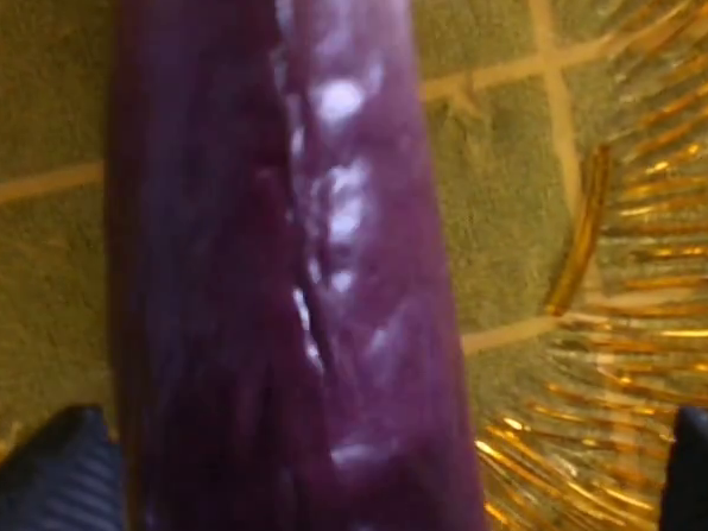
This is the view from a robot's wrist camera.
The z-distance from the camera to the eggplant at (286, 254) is 12.7 centimeters.
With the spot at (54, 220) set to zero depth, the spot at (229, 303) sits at -2.3 centimeters.
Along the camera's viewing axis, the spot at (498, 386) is 16.5 centimeters out.
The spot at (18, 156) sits 14.9 centimeters from the camera.
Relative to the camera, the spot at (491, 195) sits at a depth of 15.8 centimeters.
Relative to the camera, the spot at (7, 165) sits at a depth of 14.9 centimeters.
